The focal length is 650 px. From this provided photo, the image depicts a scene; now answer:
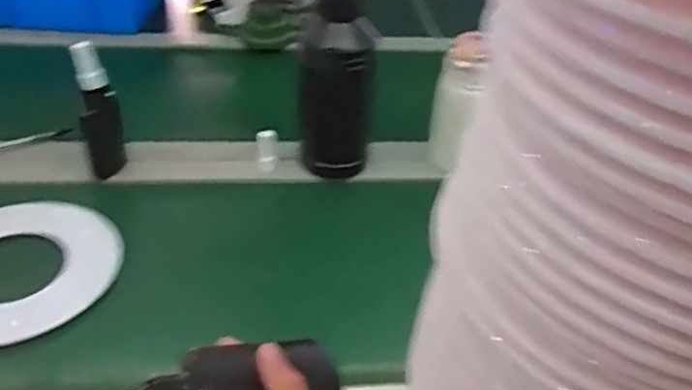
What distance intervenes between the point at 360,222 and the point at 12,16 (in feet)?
2.49

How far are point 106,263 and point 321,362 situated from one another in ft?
1.04

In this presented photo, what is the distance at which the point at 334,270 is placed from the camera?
0.72 metres

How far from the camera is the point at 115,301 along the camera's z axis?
0.62 metres

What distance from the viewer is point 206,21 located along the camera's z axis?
1.16 metres

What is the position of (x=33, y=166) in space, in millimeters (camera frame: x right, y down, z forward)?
(-384, -35, 813)

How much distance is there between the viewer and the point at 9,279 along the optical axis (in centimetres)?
62.3

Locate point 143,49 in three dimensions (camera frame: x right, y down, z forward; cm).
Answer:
(-31.8, -22.9, 103.2)

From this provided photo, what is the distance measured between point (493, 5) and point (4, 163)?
0.73m

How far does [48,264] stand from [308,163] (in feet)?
0.99

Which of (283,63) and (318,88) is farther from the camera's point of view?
(283,63)

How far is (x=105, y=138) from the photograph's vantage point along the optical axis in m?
0.74

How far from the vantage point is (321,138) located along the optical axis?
0.77m

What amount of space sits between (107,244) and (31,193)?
0.17 metres

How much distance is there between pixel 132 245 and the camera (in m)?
0.67

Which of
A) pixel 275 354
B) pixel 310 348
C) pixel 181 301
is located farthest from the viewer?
pixel 181 301

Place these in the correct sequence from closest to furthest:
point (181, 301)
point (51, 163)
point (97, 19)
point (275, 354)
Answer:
point (275, 354)
point (181, 301)
point (51, 163)
point (97, 19)

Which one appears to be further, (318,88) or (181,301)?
(318,88)

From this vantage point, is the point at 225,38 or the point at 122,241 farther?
the point at 225,38

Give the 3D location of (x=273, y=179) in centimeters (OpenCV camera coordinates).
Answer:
(-8.8, -1.9, 79.5)

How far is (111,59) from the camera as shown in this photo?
1016mm

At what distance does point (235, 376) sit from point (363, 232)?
387 mm

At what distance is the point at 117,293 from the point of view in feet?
2.07
